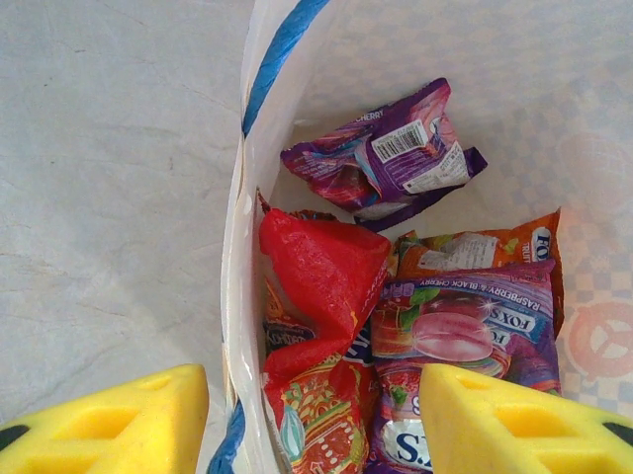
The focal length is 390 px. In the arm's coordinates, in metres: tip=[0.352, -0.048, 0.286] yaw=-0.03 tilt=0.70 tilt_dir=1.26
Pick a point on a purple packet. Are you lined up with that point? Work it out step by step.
Purple packet: pixel (386, 153)
Spot straight below the gripper: (244, 340)
Gap right in the picture ≈ 0.083 m
Gap up in the picture ≈ 0.127 m
Picture right, in the arm's axes = (cos(yaw), sin(yaw)) = (cos(-0.03), sin(-0.03)) = (1.000, -0.030)
Picture up, in the arm's axes = (-sin(yaw), cos(yaw)) = (0.030, 1.000)
Move = gap right · picture right + gap up · picture up = 0.083 · (1.000, -0.030) + 0.127 · (0.030, 1.000) = (0.087, 0.125) m
Goal = tip + move = (0.352, -0.048) + (0.087, 0.125) = (0.439, 0.077) m
Distance to move = √(0.087² + 0.125²) = 0.152 m
Lined up (within 0.02 m)? 0.152 ≥ 0.02, so no
